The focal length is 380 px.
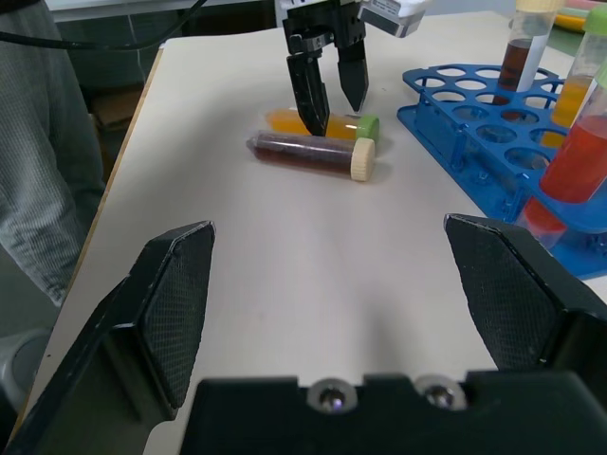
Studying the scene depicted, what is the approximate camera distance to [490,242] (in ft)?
0.265

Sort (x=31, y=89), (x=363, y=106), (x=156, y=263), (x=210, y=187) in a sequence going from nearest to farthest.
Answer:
1. (x=156, y=263)
2. (x=210, y=187)
3. (x=363, y=106)
4. (x=31, y=89)

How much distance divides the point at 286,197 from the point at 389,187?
0.083 metres

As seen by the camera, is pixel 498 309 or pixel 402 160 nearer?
pixel 498 309

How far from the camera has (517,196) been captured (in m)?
0.234

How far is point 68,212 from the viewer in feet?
2.362

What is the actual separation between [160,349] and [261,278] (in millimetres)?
172

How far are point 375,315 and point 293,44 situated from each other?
219 millimetres

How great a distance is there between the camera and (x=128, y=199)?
1.016ft

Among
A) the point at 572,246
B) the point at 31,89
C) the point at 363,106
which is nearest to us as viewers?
the point at 572,246

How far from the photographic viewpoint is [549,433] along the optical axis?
0.148ft

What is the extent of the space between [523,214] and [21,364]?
12.32 inches

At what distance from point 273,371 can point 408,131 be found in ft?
0.890

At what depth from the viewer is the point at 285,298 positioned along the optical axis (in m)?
0.224

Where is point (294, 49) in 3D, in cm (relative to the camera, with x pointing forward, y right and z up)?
(29.9, -0.3, 14.2)

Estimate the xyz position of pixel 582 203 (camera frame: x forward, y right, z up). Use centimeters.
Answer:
(20.7, 15.8, 1.4)

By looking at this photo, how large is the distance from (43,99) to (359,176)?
628mm

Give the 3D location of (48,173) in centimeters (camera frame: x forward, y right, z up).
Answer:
(66.9, -44.9, 9.7)

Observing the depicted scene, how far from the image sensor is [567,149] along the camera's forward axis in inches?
7.59

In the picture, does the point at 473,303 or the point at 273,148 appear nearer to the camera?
the point at 473,303

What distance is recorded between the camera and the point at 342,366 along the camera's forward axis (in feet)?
0.622

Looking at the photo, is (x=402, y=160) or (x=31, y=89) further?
(x=31, y=89)

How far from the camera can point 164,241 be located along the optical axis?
79mm
